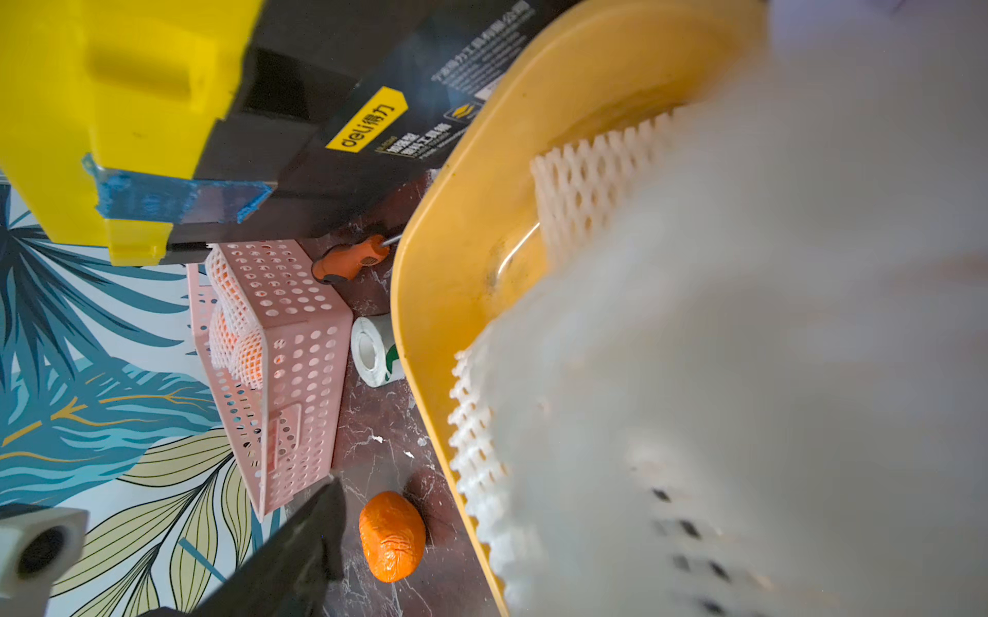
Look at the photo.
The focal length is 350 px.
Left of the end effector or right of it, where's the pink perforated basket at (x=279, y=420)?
Left

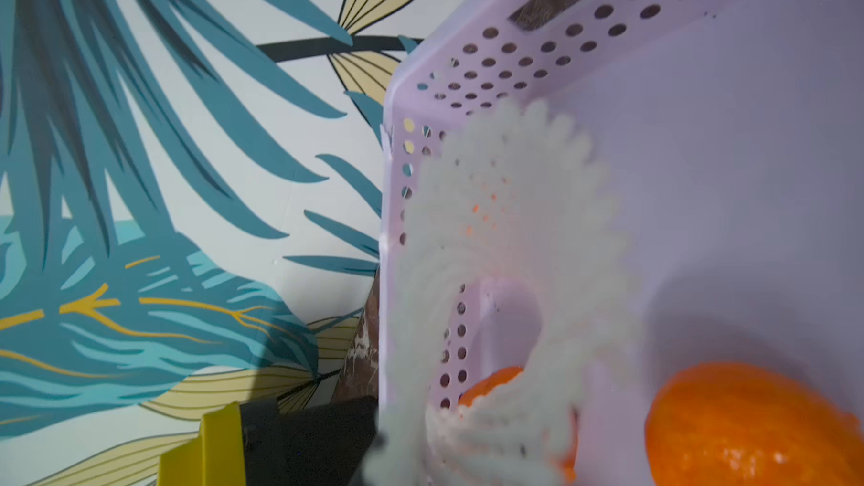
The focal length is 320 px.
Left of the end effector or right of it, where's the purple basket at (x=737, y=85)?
Right

